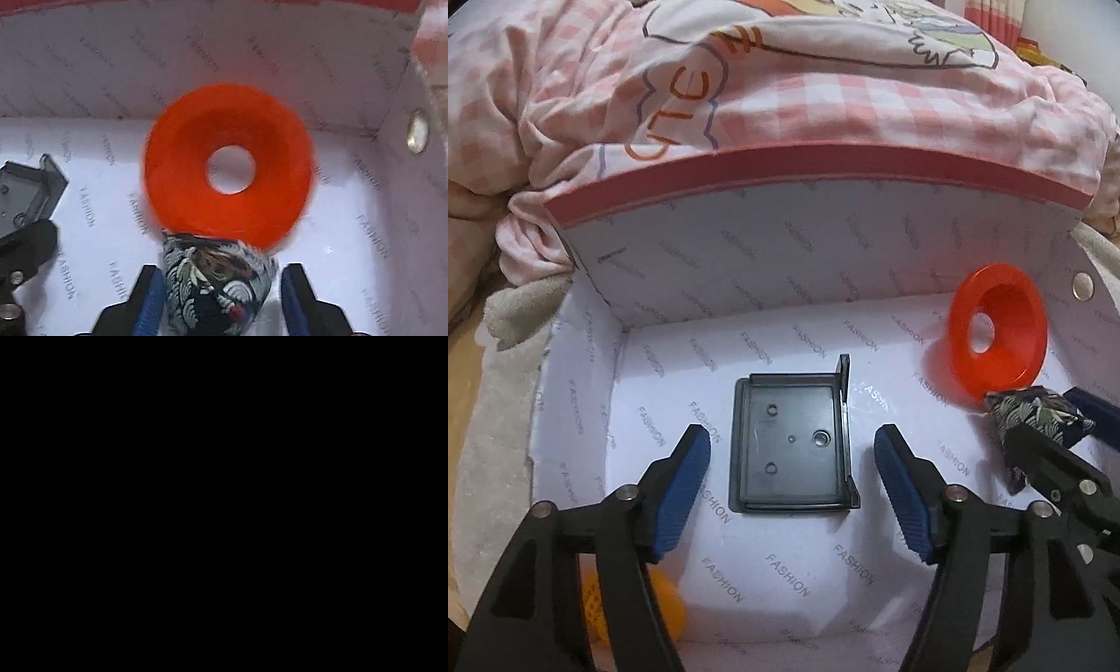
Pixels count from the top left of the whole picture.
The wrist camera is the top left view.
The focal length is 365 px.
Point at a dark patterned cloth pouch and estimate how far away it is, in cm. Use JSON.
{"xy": [215, 296], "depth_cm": 10.2}
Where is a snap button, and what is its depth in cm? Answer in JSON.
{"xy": [416, 132], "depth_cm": 13.1}
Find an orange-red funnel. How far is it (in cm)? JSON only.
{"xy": [227, 172], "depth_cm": 16.9}
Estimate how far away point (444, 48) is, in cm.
15.8
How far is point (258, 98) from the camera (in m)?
0.140
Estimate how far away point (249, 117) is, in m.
0.143
